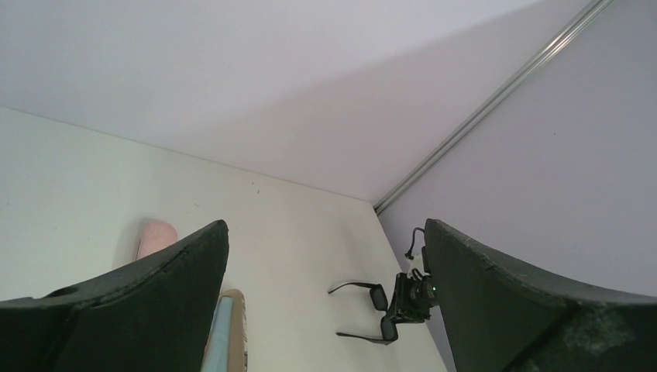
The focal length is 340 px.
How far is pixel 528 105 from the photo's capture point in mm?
899

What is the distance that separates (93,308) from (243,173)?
0.85 metres

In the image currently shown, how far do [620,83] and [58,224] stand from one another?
1.16 metres

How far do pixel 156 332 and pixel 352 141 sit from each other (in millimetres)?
872

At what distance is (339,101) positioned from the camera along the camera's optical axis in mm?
812

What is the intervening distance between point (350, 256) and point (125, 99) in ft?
2.13

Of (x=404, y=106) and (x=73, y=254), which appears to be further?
(x=404, y=106)

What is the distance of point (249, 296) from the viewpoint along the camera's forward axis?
0.66m

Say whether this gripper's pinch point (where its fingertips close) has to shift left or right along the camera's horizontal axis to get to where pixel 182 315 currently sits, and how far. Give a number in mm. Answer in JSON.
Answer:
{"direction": "left", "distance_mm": 44}

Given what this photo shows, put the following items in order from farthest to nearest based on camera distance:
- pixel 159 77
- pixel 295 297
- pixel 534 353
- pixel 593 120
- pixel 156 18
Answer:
pixel 593 120, pixel 295 297, pixel 159 77, pixel 156 18, pixel 534 353

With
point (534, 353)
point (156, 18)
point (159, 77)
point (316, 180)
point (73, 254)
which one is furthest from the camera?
point (316, 180)

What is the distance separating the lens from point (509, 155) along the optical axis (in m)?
0.91

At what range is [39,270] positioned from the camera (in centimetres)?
47.8

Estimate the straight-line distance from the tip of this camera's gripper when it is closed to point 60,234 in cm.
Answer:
57.0

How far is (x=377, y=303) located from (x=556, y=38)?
32.21 inches

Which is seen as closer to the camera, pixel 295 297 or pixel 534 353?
pixel 534 353

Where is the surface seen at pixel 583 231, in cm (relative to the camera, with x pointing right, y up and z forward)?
(57.6, -9.6, 75.5)

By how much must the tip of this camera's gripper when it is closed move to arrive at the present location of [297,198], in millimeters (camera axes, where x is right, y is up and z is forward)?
(-96, -8, 809)

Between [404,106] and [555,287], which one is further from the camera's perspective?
[404,106]

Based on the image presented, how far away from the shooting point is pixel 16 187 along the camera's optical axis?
0.53m

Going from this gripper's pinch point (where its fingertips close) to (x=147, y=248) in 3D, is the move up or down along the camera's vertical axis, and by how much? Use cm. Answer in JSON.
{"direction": "down", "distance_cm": 8.2}

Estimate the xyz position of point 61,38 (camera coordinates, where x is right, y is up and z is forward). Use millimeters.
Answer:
(-446, 249, 547)

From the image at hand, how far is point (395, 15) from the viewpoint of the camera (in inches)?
26.82

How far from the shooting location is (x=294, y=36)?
65.4 centimetres

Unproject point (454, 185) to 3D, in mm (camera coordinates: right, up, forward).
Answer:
(378, 11, 1026)

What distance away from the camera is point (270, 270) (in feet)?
2.40

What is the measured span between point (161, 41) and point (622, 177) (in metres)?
0.97
